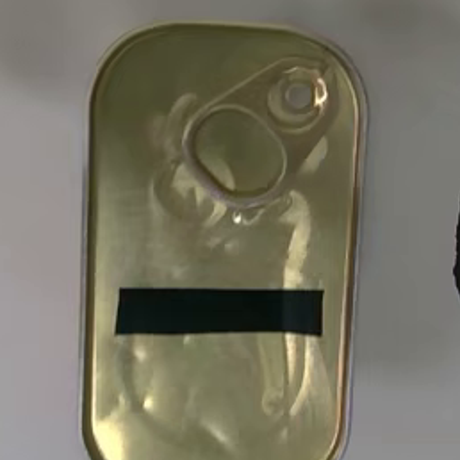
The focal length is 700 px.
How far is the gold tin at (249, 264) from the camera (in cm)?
18.9
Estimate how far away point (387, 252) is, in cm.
19.7
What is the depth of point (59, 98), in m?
0.19
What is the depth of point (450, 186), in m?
0.20
